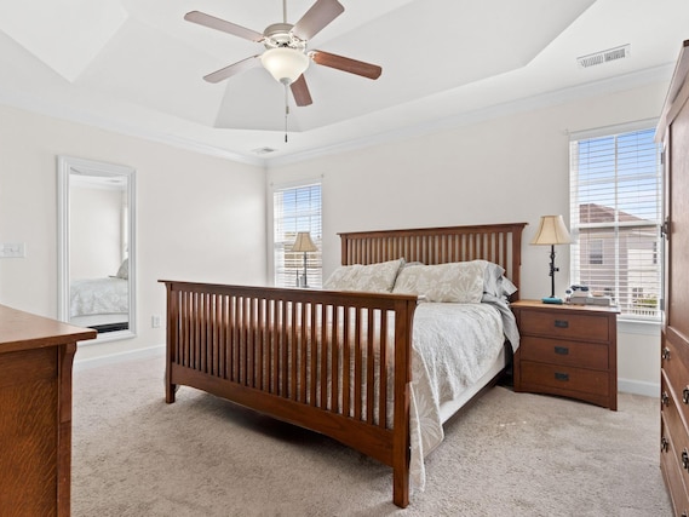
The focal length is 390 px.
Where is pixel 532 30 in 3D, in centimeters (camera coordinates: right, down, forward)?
(127, -154, 266)

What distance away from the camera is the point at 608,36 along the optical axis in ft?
8.51

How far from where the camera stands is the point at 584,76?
3145mm

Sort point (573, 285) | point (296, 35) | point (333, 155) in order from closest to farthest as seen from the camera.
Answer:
point (296, 35) → point (573, 285) → point (333, 155)

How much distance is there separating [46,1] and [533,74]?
342cm

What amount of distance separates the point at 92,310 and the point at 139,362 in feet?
2.32

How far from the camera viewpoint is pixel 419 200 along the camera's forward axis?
4.26 meters

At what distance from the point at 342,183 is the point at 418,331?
3188 millimetres

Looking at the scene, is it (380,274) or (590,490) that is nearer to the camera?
(590,490)

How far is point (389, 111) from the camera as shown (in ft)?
12.6

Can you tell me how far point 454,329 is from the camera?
236 cm

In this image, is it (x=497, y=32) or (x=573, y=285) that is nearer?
(x=497, y=32)

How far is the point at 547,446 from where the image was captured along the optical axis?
7.35 ft

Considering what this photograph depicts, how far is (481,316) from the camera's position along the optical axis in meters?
2.82

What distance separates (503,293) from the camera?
343 cm

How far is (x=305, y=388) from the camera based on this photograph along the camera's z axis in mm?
2137

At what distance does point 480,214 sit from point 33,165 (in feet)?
13.6

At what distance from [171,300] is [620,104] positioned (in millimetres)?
3876

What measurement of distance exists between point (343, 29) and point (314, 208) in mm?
2657

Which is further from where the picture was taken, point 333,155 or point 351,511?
point 333,155

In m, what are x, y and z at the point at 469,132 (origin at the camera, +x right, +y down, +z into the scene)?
(1.25, -1.26, 3.92)

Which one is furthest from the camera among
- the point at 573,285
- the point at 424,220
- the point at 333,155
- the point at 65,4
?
the point at 333,155

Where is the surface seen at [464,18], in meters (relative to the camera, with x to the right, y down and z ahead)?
(0.82, -1.64, 2.68)
